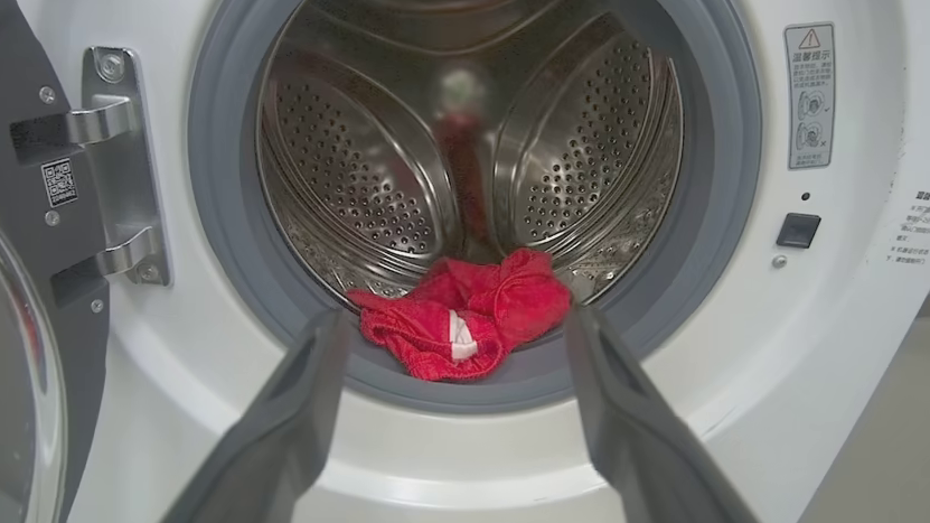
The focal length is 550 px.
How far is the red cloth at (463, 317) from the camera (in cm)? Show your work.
Physical span ≈ 15.1 cm
Edge pixels: (382, 345), (562, 284)
Span in pixels = √((562 - 382)² + (345 - 284)²) = 190 px
Depth = focal length × physical span / span in pixels = 550 × 15.1 / 190 = 43.7 cm
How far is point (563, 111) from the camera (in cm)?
64.4
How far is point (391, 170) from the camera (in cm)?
68.2
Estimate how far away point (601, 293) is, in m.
0.419
